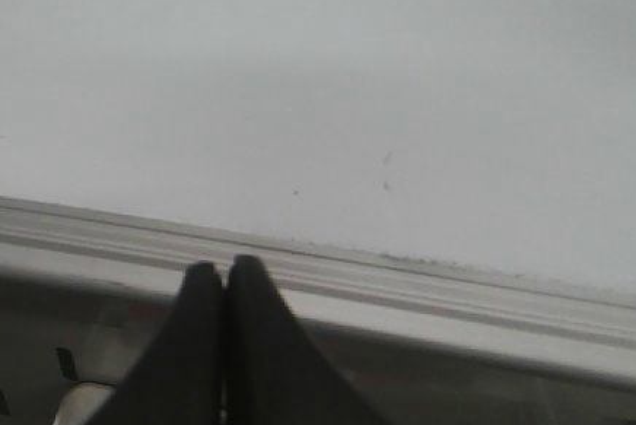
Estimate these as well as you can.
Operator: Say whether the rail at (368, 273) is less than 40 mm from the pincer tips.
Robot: no
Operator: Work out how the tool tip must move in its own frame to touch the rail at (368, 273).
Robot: right 39 mm / down 39 mm / forward 71 mm
